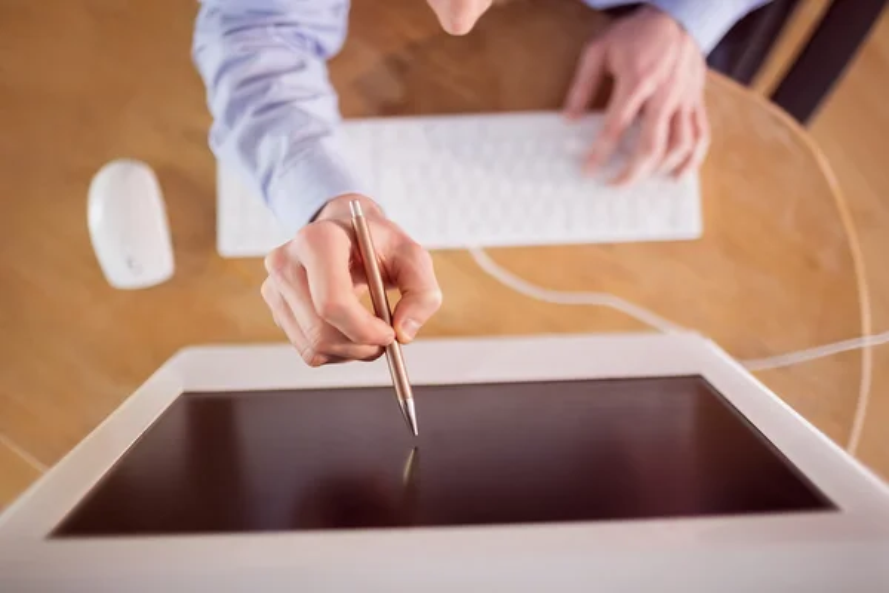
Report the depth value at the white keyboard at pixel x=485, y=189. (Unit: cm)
About 92.9 cm.
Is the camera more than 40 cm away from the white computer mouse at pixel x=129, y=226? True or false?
True.
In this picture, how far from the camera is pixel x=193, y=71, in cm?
About 94.9 cm.
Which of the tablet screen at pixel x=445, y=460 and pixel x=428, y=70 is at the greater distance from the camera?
Pixel x=428, y=70.
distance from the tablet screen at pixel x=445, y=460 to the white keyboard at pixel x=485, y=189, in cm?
About 29.7 cm.
